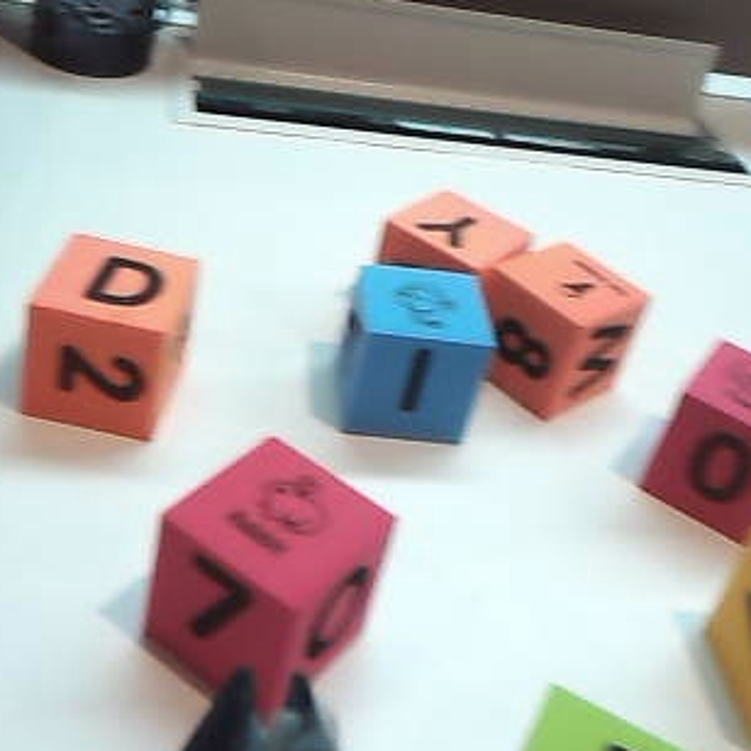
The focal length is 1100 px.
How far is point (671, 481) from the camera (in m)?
0.435
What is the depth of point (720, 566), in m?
0.416
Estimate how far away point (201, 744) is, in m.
0.085
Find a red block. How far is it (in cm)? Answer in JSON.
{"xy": [274, 544], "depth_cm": 31.1}
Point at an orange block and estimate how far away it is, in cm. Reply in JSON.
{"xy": [113, 306], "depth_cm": 39.0}
